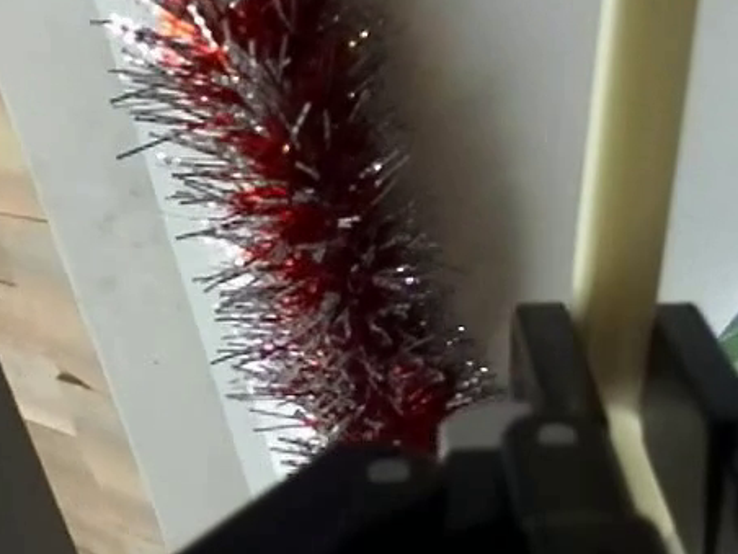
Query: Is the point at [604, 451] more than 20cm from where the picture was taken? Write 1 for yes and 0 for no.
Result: 0
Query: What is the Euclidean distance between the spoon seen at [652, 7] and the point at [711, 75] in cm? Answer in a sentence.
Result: I'd say 20.3cm.
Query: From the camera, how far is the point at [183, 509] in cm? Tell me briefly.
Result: About 54.9cm from the camera.
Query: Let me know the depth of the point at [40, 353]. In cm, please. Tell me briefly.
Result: 210.4cm from the camera.
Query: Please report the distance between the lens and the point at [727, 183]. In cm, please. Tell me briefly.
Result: Close to 34.5cm.
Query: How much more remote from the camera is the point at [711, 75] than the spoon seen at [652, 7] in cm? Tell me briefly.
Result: 19.2cm more distance.
